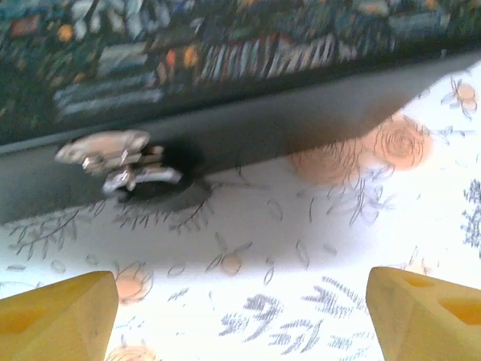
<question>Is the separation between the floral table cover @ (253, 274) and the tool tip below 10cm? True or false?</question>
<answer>True.</answer>
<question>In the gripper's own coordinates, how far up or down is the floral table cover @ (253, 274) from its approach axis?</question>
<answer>Down 3.9cm.</answer>
